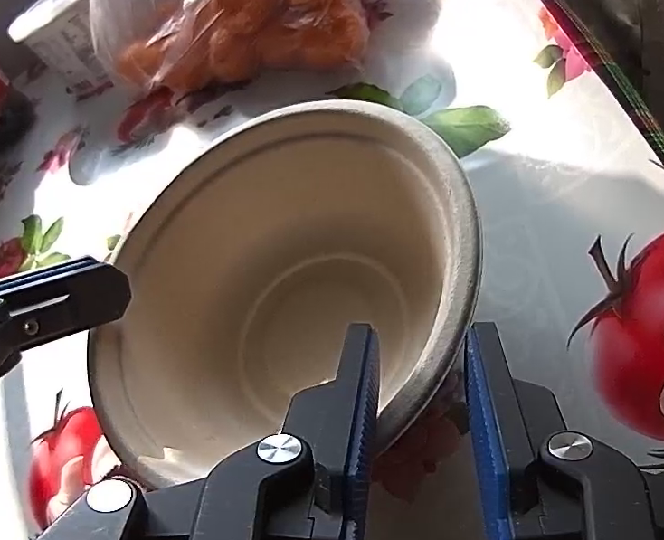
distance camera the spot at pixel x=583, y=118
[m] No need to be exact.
0.19 m.

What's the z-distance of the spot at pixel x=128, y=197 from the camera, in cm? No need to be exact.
32 cm.

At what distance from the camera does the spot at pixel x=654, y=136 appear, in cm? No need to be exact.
16 cm.

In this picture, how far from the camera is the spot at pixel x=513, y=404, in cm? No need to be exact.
9 cm.

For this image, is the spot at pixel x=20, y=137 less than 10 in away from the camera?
No.

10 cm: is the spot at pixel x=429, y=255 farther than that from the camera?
Yes.

